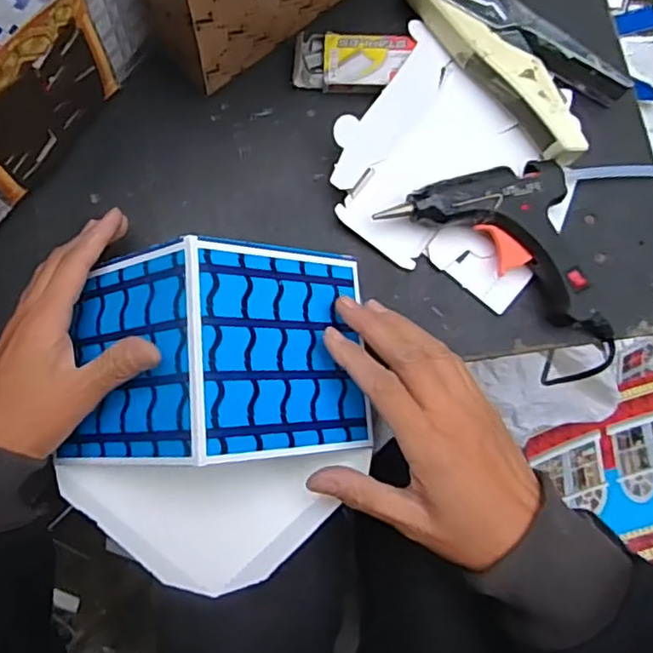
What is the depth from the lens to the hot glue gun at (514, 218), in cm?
40.1
